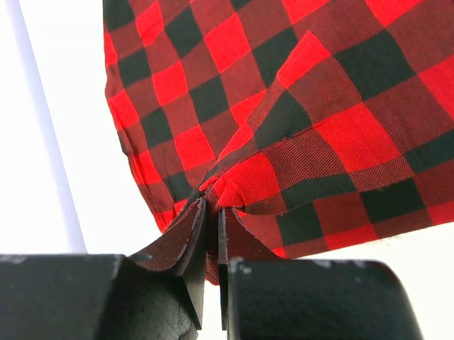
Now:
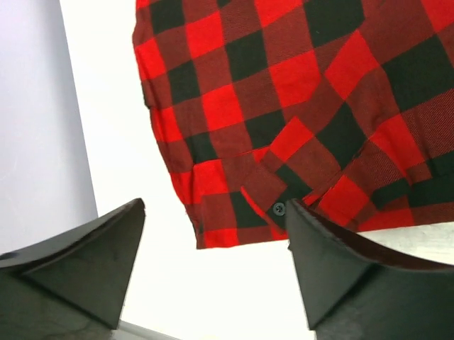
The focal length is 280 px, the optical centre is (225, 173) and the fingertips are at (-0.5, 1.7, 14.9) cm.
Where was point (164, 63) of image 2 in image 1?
[137, 112]
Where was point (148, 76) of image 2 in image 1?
[123, 125]
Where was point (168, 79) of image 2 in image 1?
[141, 126]
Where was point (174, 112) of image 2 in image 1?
[151, 155]
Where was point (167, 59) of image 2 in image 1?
[138, 108]
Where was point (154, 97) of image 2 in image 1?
[131, 144]
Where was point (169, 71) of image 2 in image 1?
[141, 119]
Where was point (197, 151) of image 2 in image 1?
[176, 190]
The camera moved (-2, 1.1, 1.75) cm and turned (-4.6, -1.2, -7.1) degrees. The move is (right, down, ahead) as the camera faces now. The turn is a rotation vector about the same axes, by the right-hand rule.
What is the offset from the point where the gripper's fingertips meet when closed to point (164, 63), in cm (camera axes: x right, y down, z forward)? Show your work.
Match in image 1: (137, 112)
Lens distortion: small
Without the rotation = (137, 112) rotated by (4.6, 1.2, 7.1) degrees = (151, 78)
Shift in y = 78 − 63 = 15 px
Pixels from centre = 78 − 173 = -95 px
Depth = (focal length × move down − pixels from centre × move ahead) ÷ shift = (280 × 1.1 − (-95) × 1.75) ÷ 15 = (308 − (-166.25)) ÷ 15 = 474.25 ÷ 15 = 31.6 cm
Right of the camera = (x − centre x) × depth ÷ focal length = (164 − 225) × 31.6 ÷ 280 = -6.9 cm
Down from the camera = (y − centre y) × depth ÷ focal length = (63 − 173) × 31.6 ÷ 280 = -12.4 cm
From the fingertips = (right, down, depth) − fingertips = (-6.9, -12.4, 31.6) − (-0.5, 1.7, 14.9) = (-6.4, -14.1, 16.7) cm
Would the fingertips close on that exact spot? no
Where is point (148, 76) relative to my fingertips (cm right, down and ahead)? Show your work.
Match in image 1: (123, 125)
Lens distortion: small
Without the rotation = (123, 125) rotated by (4.6, 1.2, 7.1) degrees = (136, 90)
Shift in y = 90 − 76 = 14 px
Pixels from centre = 90 − 173 = -83 px
Depth = (focal length × move down − pixels from centre × move ahead) ÷ shift = (280 × 1.1 − (-83) × 1.75) ÷ 14 = (308 − (-145.25)) ÷ 14 = 453.25 ÷ 14 = 32.4 cm
Right of the camera = (x − centre x) × depth ÷ focal length = (148 − 225) × 32.4 ÷ 280 = -8.9 cm
Down from the camera = (y − centre y) × depth ÷ focal length = (76 − 173) × 32.4 ÷ 280 = -11.2 cm
From the fingertips = (right, down, depth) − fingertips = (-8.9, -11.2, 32.4) − (-0.5, 1.7, 14.9) = (-8.4, -12.9, 17.5) cm
Would the fingertips close on that exact spot? no
